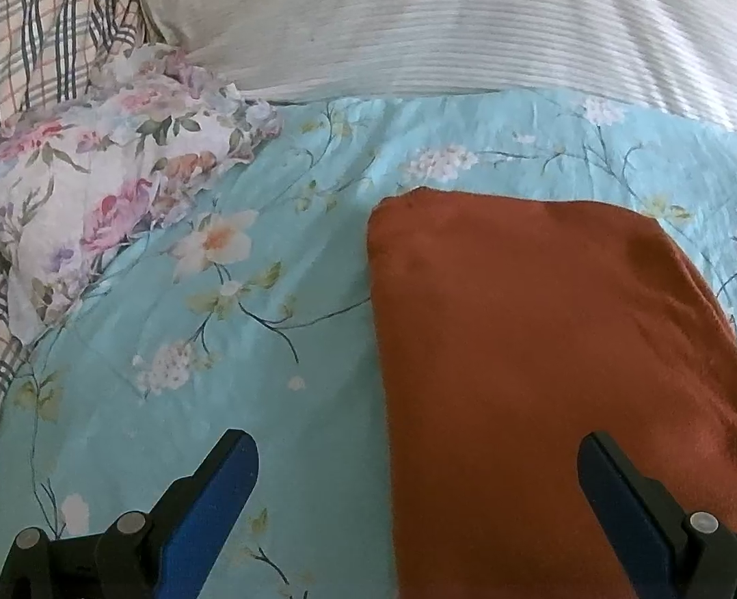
**What's the distance from my viewpoint to pixel (418, 571) (m)?**
0.156

**Distance between pixel (358, 176) and pixel (418, 571) please
Give it in m.**
0.370

**Pixel (166, 29) and pixel (364, 164): which of them is farther from the lens?**
pixel (166, 29)

